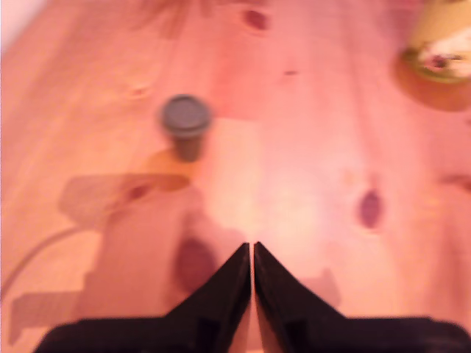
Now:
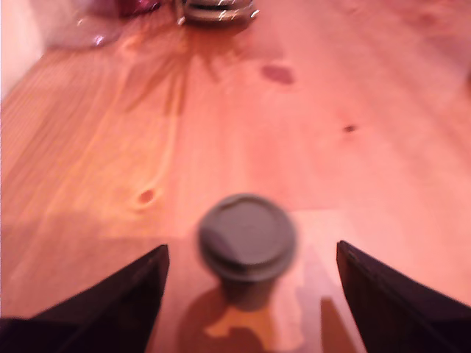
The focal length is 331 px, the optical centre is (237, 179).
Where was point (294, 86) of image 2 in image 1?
[266, 32]
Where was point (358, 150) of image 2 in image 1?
[289, 88]
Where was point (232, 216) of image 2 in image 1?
[178, 104]
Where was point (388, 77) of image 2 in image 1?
[339, 38]
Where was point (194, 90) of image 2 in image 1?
[188, 21]
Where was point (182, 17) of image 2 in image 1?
out of view
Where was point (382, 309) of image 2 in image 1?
on the gripper
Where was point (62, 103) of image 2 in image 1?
[86, 14]
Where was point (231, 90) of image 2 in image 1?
[216, 27]
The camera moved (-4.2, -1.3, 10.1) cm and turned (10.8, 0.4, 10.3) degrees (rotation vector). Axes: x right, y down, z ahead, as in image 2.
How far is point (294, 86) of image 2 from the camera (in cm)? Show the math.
In image 1: (266, 32)
Lens distortion: small
With the camera's turn undone = (266, 32) rotated by (-10.8, -0.4, -10.3) degrees = (242, 99)
Disparity in x = 242 - 294 = -52 px
Pixels from centre = 242 - 237 = 5 px
Depth = (focal length * move right - pixels from centre * move ahead) / disparity = (331 * (-4.2) - 5 * 10.1) / (-52) = (-1390.2 - 50.5) / (-52) = -1440.7 / (-52) = 27.7 cm
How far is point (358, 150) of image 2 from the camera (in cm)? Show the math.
In image 1: (289, 88)
Lens distortion: small
With the camera's turn undone = (289, 88) rotated by (-10.8, -0.4, -10.3) degrees = (274, 145)
Disparity in x = 274 - 358 = -84 px
Pixels from centre = 274 - 237 = 37 px
Depth = (focal length * move right - pixels from centre * move ahead) / disparity = (331 * (-4.2) - 37 * 10.1) / (-84) = (-1390.2 - 373.7) / (-84) = -1763.9 / (-84) = 21.0 cm
